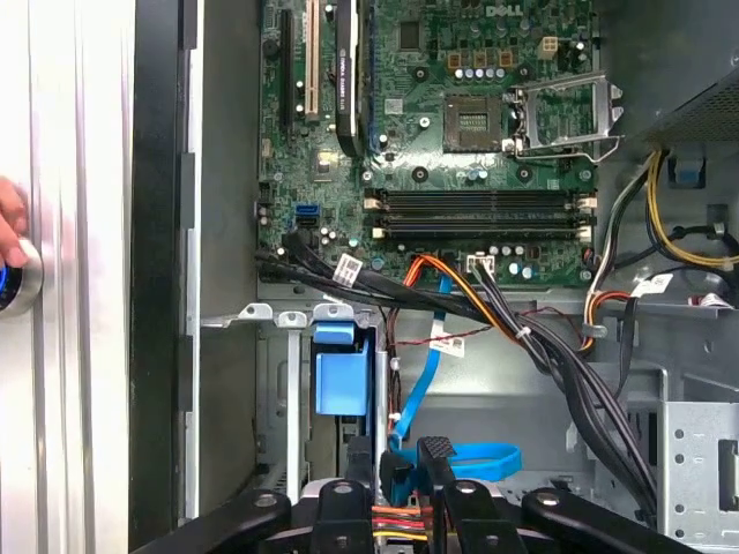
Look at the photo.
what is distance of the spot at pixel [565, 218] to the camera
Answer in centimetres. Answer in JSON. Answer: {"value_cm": 31.6}
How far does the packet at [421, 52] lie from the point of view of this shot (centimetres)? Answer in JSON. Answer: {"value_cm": null}
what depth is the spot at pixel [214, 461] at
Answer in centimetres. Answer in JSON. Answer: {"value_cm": 25.8}
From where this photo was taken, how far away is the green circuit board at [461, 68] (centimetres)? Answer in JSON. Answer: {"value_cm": 33.0}
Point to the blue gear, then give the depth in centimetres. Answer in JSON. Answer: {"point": null, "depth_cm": null}
